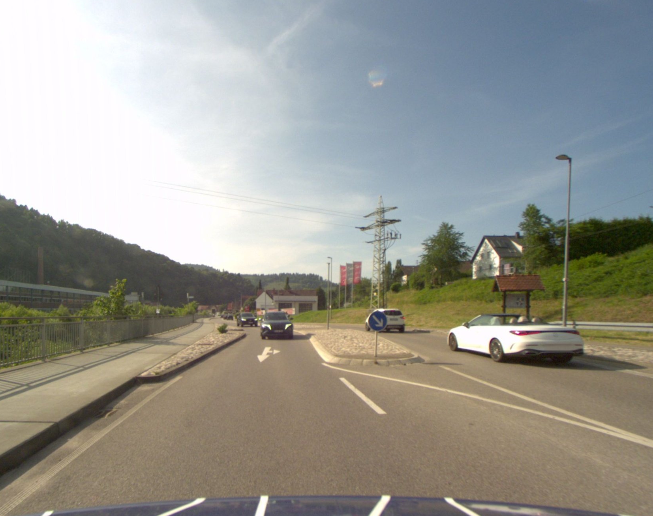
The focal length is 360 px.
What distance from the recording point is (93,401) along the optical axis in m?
5.30

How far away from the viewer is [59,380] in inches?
262

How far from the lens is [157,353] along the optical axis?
1201cm

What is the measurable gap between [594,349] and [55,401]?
36.1ft

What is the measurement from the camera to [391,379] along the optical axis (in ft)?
27.4

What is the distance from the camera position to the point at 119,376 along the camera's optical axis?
7.49 metres

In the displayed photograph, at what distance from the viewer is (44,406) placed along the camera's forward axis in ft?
15.8

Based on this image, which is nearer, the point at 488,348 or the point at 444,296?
the point at 488,348

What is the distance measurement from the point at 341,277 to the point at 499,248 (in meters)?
35.7

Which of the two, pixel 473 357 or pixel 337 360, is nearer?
pixel 337 360

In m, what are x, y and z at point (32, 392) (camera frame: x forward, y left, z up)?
(5.62, 5.53, -2.45)

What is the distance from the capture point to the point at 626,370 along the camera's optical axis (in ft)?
32.3

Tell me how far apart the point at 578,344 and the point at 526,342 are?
100cm

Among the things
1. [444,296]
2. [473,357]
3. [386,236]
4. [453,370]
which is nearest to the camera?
[453,370]

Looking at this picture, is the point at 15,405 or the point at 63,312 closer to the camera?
the point at 15,405

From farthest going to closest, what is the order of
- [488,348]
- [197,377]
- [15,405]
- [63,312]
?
[63,312]
[488,348]
[197,377]
[15,405]

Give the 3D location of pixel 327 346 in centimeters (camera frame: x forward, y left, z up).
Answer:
(1452, 5, -360)

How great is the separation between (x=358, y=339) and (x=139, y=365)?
34.0 feet

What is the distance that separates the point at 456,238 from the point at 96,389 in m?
82.5

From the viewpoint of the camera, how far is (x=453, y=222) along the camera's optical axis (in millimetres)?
83155

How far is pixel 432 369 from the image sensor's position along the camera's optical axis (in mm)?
9704

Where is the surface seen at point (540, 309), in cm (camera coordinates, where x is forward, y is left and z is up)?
(4040, -2105, -557)

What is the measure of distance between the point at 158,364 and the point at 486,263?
7968cm
